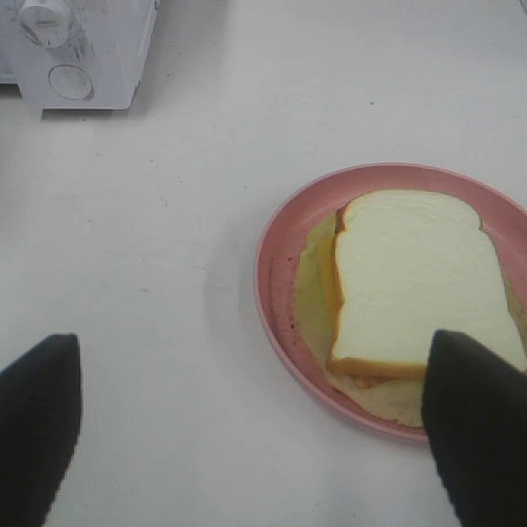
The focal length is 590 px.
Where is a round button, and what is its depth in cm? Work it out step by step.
Location: (71, 82)
Opposite edges: (49, 82), (91, 82)
Size in the image = 91 − 49 = 42 px
True size ≈ 3.5 cm
Distance from the camera = focal length × true size ÷ size in the image = 590 × 3.5 ÷ 42 = 49.2 cm
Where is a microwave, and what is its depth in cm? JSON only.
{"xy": [60, 29], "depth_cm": 44.4}
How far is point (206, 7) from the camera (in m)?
0.665
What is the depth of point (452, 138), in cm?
51.6
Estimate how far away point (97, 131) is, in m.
0.530
